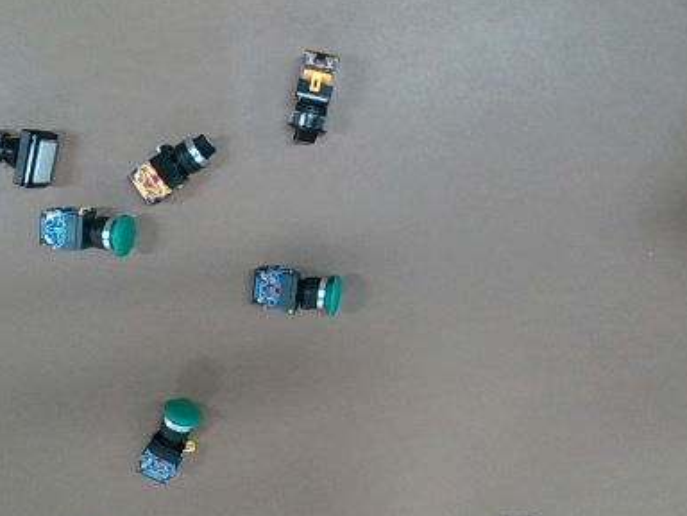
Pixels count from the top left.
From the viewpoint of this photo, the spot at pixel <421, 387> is 0.668 metres away.
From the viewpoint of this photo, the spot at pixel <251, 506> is 0.697 metres away.
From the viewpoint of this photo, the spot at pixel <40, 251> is 0.655 metres away.
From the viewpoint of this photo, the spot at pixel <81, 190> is 0.644 metres away.
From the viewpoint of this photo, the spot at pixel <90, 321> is 0.667 metres away.
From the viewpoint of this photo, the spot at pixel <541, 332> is 0.654 metres away.
